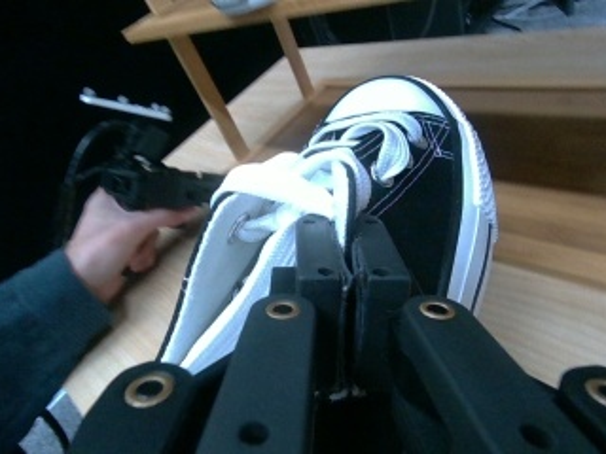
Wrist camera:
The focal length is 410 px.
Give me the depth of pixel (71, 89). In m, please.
1.077 m
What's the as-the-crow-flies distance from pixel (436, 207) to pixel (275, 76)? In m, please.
0.591 m
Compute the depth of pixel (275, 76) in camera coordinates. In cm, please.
68.2 cm
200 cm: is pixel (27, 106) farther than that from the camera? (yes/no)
no
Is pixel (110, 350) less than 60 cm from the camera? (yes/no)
yes
